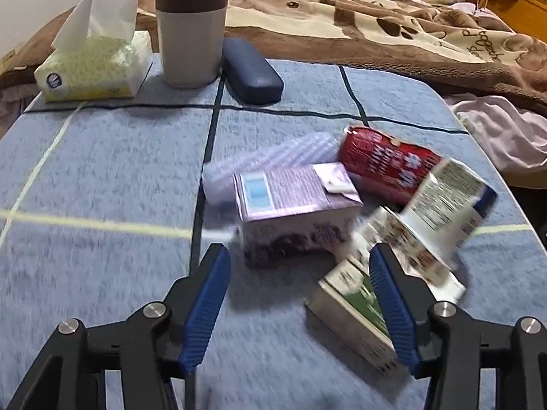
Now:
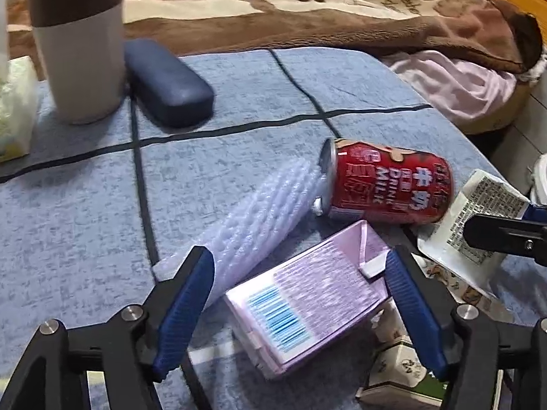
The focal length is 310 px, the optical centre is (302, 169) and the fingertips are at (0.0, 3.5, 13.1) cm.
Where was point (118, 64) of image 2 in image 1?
[216, 52]
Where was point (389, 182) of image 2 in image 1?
[382, 158]
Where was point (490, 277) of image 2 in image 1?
[453, 252]
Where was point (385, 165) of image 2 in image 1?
[383, 145]
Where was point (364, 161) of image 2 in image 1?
[366, 139]
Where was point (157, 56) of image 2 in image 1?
[247, 52]
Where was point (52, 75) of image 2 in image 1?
[165, 49]
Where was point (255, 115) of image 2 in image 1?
[309, 107]
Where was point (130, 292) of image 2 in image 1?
[180, 189]
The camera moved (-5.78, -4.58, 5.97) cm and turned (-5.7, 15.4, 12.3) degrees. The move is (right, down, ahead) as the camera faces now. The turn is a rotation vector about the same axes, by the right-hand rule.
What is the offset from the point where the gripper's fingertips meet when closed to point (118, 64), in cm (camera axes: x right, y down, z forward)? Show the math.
Match in image 1: (216, 52)
Lens distortion: too large to triangulate
Estimated depth ≈ 21.3 cm
Right of the camera ≈ -15.3 cm
Down from the camera ≈ -8.7 cm
From the fingertips = (right, down, depth) - fingertips = (-15.3, -8.7, 21.3) - (0.0, 3.5, 13.1) = (-15.3, -12.2, 8.2) cm
Between the fingers? no
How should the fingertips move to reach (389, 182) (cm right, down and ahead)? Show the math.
Match in image 1: (382, 158)
Lens distortion: small
With the camera's turn undone = (382, 158) rotated by (5.7, -15.4, -12.3) degrees = (291, 120)
Shift in x = 291 - 389 = -98 px
Pixels from centre = 291 - 302 = -11 px
Depth = (focal length * move right - pixels from centre * move ahead) / shift = (310 * (-5.78) - (-11) * 5.97) / (-98) = (-1791.8 - (-65.67)) / (-98) = -1726.13 / (-98) = 17.6 cm
Right of the camera ≈ 5.1 cm
Down from the camera ≈ 0.8 cm
From the fingertips = (right, down, depth) - fingertips = (5.1, 0.8, 17.6) - (0.0, 3.5, 13.1) = (5.1, -2.7, 4.5) cm
Between the fingers? no
